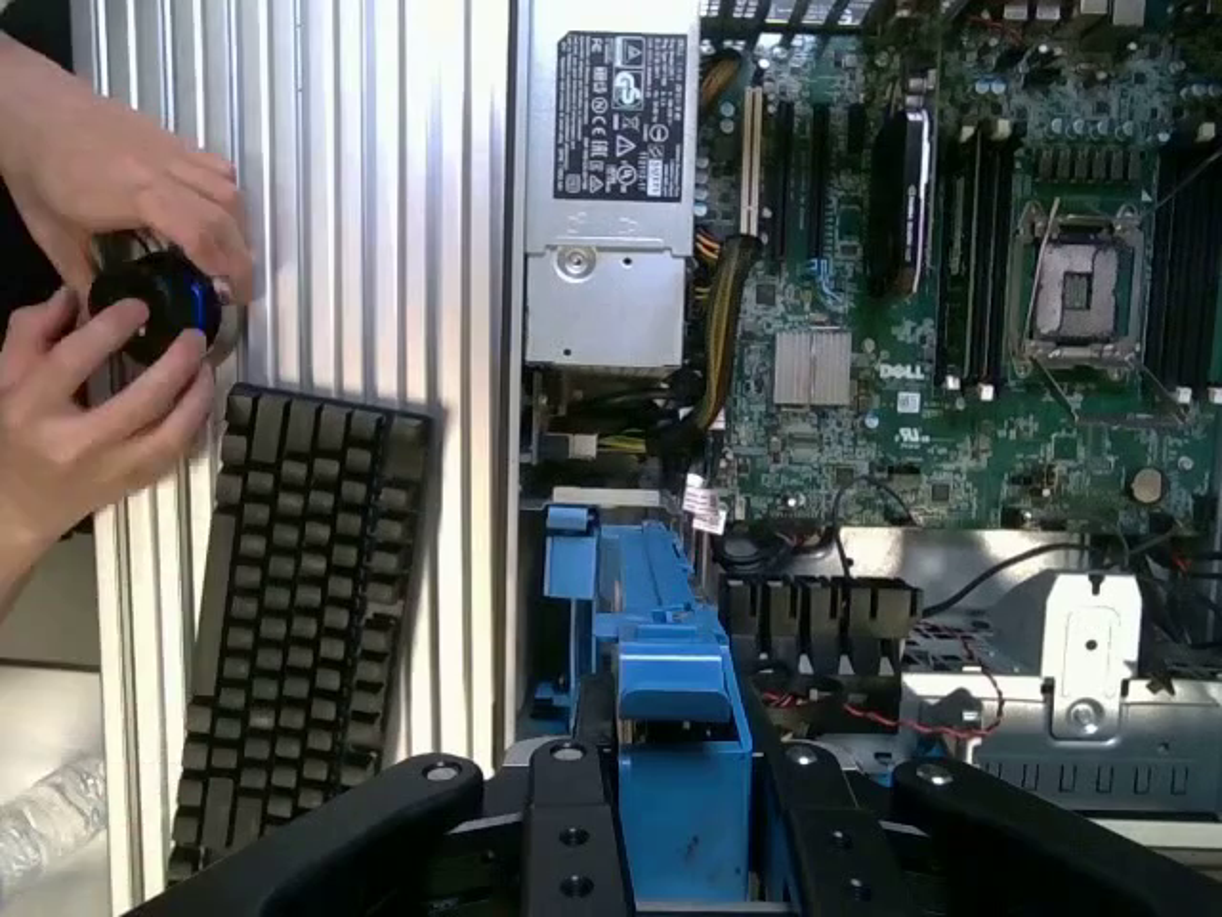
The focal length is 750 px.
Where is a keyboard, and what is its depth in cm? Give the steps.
Location: (285, 612)
Opposite edges: (202, 632), (395, 657)
Span in the image = sqrt((395 - 202)**2 + (657 - 632)**2) = 195 px
Actual span ~ 11.8 cm
Depth = focal length * actual span / span in the image = 750 * 11.8 / 195 = 45.4 cm
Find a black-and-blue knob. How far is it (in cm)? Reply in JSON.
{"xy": [151, 308], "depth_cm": 42.2}
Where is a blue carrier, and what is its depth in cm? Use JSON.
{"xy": [678, 767], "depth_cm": 11.5}
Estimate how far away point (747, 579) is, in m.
0.393
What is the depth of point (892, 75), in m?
0.434
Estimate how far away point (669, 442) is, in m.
0.385
